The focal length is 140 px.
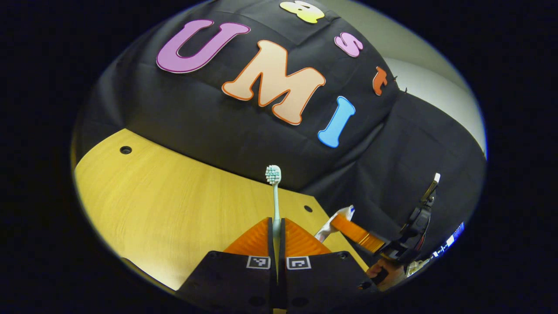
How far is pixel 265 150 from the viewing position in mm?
588

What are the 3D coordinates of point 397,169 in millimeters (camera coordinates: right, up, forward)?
(667, -57, 576)

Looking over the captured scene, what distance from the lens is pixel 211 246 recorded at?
9.09 inches

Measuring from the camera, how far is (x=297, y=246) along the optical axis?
85 millimetres

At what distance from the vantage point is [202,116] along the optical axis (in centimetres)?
42.1

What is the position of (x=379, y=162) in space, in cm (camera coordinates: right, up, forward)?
(62.7, -1.0, 71.3)

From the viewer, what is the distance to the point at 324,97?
0.550 m

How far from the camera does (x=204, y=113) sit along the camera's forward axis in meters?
0.417

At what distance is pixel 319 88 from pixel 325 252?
63.6cm

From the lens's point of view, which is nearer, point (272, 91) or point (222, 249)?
point (222, 249)

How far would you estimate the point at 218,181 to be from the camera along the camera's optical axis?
480mm

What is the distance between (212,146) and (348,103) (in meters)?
0.677

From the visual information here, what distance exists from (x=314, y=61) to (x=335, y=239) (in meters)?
0.880

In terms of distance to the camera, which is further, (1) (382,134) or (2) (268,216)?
(1) (382,134)

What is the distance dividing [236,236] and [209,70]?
584mm

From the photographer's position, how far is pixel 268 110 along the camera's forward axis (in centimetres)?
50.3

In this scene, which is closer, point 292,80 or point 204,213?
point 204,213

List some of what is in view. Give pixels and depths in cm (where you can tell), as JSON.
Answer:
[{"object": "toothbrush", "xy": [274, 196]}, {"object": "toothpaste", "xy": [344, 213]}, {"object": "desktop", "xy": [165, 209], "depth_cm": 23.6}]
